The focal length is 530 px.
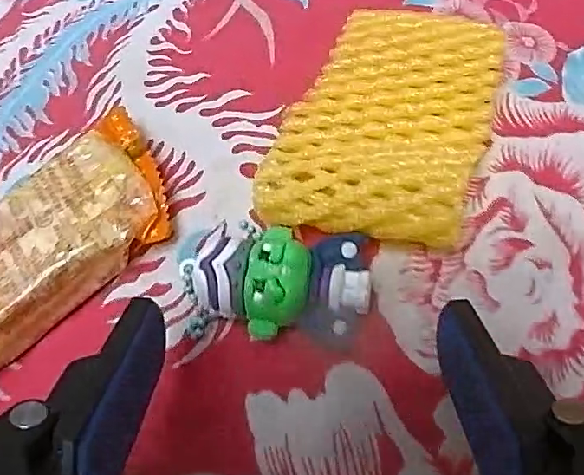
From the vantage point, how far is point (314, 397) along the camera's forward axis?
13.0 cm

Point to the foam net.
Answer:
(386, 133)

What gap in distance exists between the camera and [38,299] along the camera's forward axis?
140 millimetres

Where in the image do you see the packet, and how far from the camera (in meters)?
[45,248], 0.142 meters

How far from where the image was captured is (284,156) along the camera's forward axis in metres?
0.146

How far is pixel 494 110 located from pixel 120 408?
0.406 feet

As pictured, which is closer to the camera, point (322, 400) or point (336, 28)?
point (322, 400)

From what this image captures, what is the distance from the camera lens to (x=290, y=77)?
0.180m

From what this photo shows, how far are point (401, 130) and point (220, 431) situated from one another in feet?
0.308

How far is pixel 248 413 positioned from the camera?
0.131 metres

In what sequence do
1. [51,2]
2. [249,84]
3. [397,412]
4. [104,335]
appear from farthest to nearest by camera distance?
1. [51,2]
2. [249,84]
3. [104,335]
4. [397,412]

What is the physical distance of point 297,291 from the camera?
12.7 cm

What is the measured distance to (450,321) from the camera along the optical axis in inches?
4.34

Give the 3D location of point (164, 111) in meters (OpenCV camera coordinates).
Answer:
(-0.046, -0.045, 0.185)

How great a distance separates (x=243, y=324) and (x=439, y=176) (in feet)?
0.212

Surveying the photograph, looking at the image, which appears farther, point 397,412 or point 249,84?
point 249,84

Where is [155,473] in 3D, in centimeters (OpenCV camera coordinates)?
(-3.5, 6.3, 12.7)

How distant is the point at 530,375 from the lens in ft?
0.290

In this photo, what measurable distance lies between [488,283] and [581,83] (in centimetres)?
8.1
